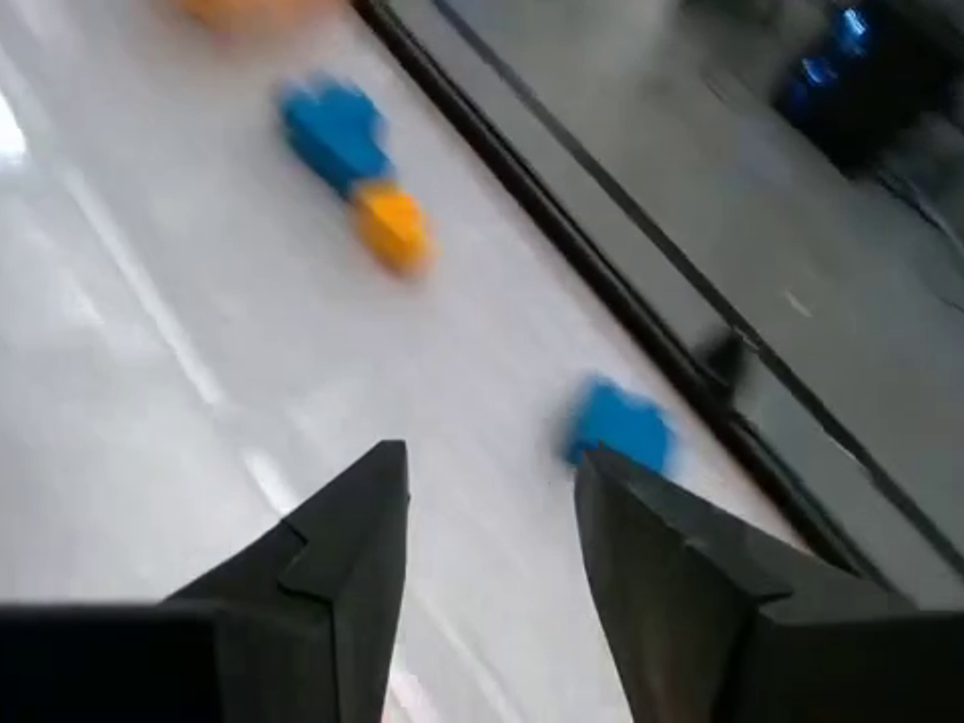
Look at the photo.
1. To shift a digital zoom from framing the blue block at pixel [619, 420] to framing the yellow block at pixel [386, 211], which horizontal direction must the view pan in the image, right or left?
left
2. Scanning the picture left to right like English text, which would you reach first, the yellow block at pixel [386, 211] or the blue block at pixel [619, 420]?
the yellow block
